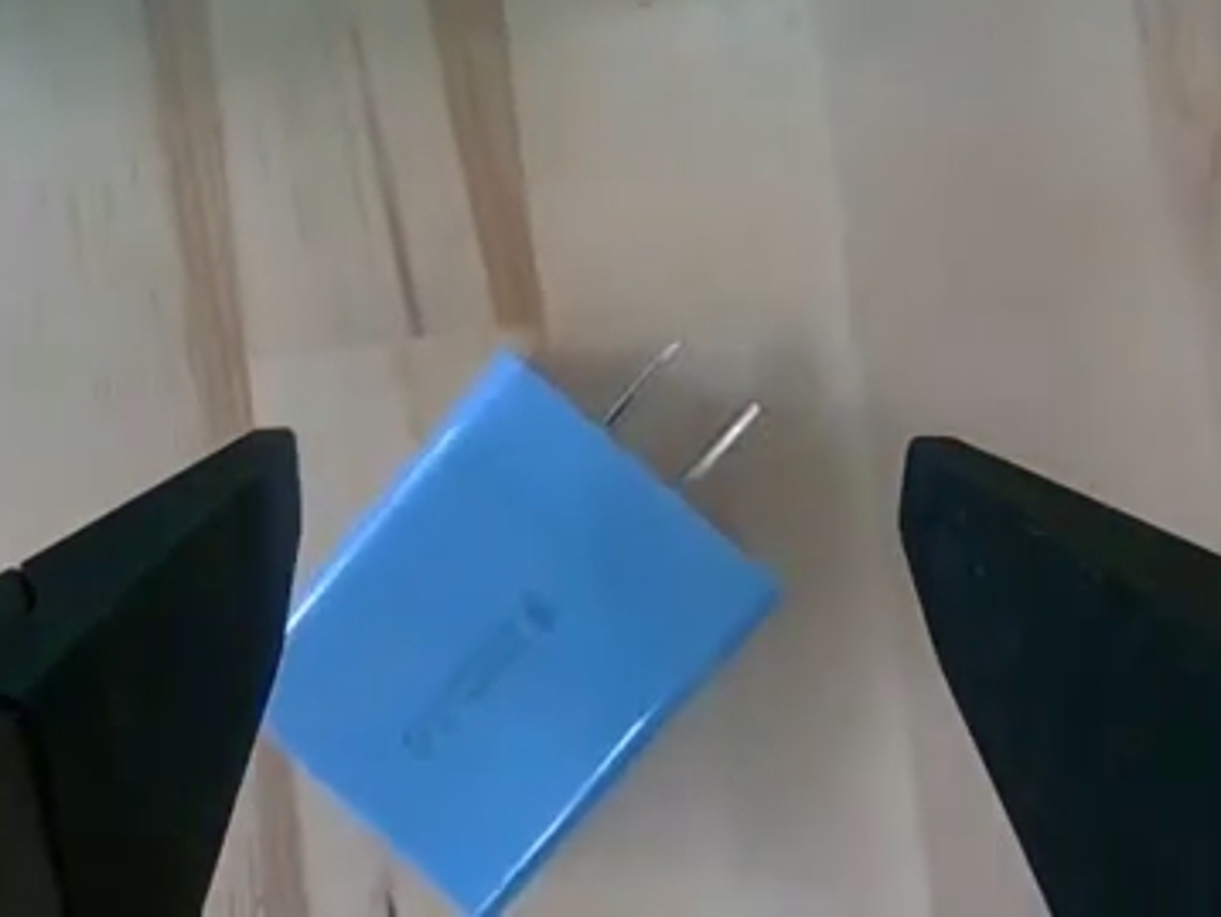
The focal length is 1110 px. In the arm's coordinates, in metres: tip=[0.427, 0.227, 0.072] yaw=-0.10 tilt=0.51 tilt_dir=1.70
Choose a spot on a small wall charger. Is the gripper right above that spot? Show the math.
Small wall charger: pixel (526, 608)
Going straight down, the gripper lands at: (617, 500)
Offset right in the picture ≈ -0.010 m
Offset up in the picture ≈ -0.012 m
Picture right, in the arm's axes = (cos(yaw), sin(yaw)) = (cos(-0.10), sin(-0.10)) = (0.995, -0.100)
Picture up, in the arm's axes = (-sin(yaw), cos(yaw)) = (0.100, 0.995)
Move = offset right × picture right + offset up × picture up = -0.010 × (0.995, -0.100) + (-0.012) × (0.100, 0.995) = (-0.011, -0.011) m
Goal = tip + move = (0.427, 0.227) + (-0.011, -0.011) = (0.416, 0.216) m
Distance to move = √((-0.011)² + (-0.011)²) = 0.016 m
Lined up (within 0.02 m)? 0.016 < 0.02, so yes
